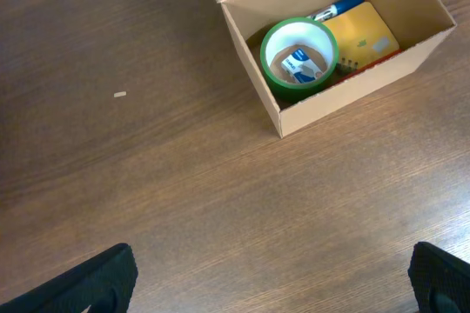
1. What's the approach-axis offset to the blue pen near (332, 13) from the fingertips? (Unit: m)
Roughly 0.346 m ahead of the tips.
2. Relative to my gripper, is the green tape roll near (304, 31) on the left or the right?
For the green tape roll near (304, 31), it's right.
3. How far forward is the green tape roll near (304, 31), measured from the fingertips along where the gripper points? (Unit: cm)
About 30.8 cm, forward only.
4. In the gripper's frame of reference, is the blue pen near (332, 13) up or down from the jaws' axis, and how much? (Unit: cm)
You'd move 7.9 cm up.
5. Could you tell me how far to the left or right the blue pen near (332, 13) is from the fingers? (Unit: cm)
Around 7.4 cm to the right.
